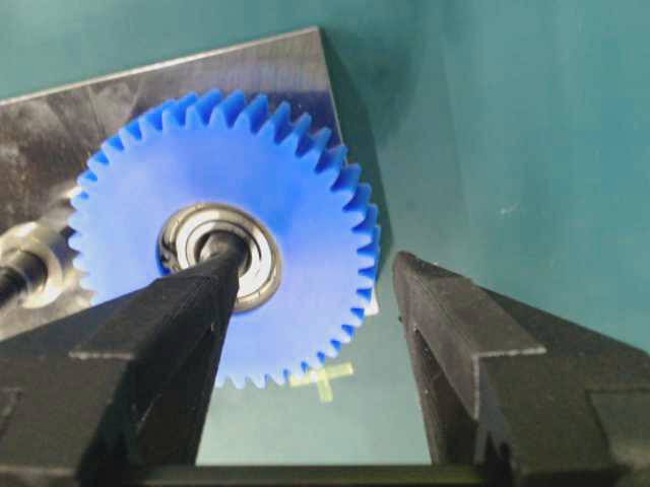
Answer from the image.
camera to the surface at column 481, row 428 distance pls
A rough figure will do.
100 mm
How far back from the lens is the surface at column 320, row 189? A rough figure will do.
169 mm
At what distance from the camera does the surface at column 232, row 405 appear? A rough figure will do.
283 mm
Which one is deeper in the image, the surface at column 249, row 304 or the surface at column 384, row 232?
the surface at column 384, row 232
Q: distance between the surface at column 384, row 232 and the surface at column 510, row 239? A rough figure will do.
48 mm
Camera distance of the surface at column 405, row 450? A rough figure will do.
289 mm
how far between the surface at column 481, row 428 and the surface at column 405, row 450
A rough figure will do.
199 mm
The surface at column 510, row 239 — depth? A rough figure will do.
253 mm
